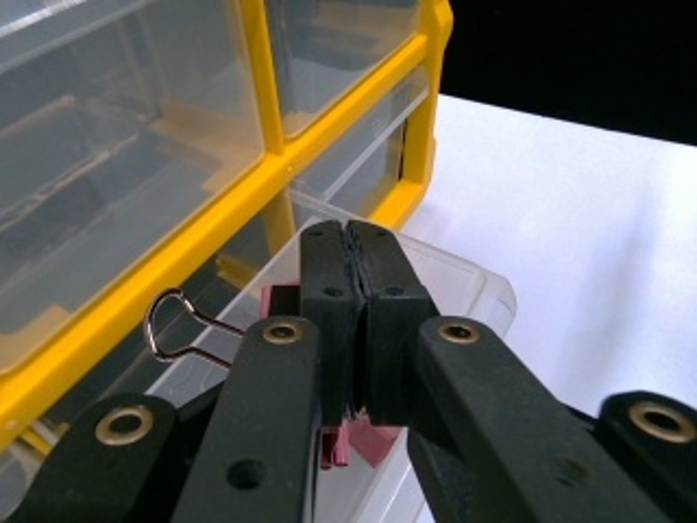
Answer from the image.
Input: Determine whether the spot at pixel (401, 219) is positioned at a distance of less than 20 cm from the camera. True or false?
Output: False
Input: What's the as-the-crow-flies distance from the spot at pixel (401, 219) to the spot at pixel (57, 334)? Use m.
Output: 0.224 m
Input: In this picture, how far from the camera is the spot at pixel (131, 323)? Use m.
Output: 0.140 m
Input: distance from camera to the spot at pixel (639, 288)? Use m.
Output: 0.287 m
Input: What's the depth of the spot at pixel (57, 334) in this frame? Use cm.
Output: 12.3 cm
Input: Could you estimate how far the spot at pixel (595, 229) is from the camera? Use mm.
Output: 321 mm
